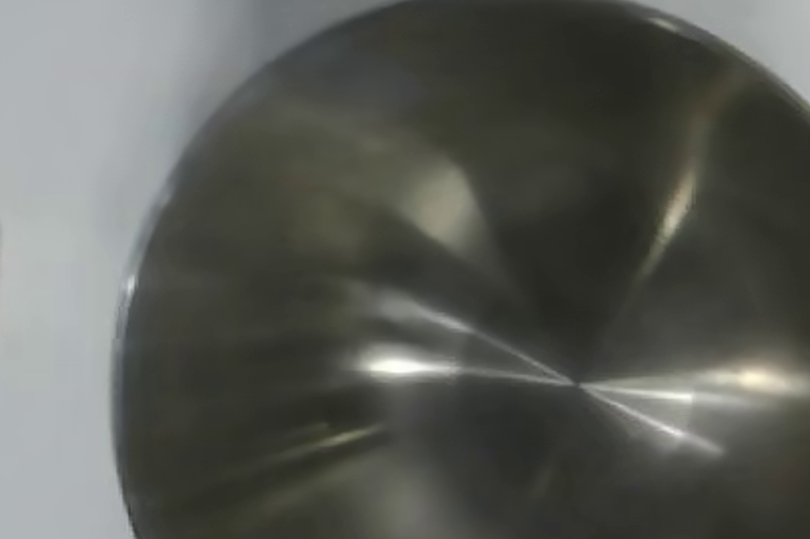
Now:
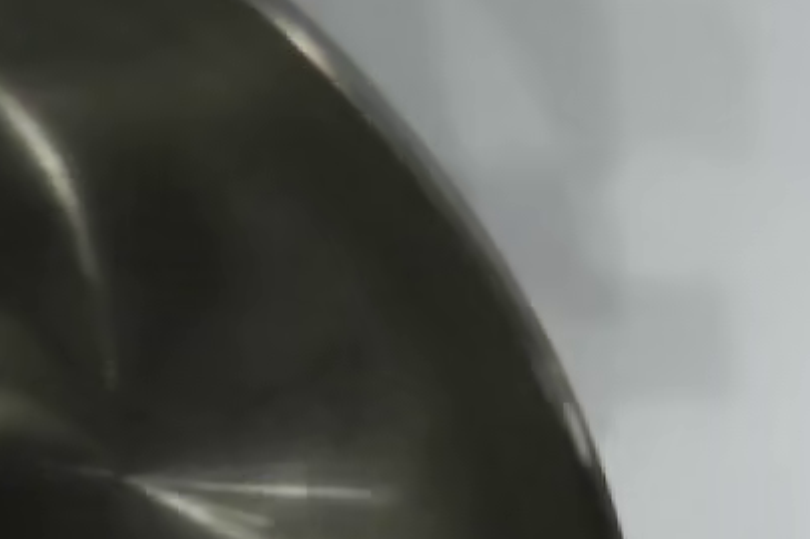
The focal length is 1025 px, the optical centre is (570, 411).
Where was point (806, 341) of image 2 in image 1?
out of view
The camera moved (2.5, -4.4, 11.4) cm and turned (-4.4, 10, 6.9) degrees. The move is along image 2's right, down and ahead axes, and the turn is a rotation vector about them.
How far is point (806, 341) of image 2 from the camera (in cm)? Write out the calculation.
Match in image 1: out of view, so can't triangulate
Depth ≈ 20.1 cm
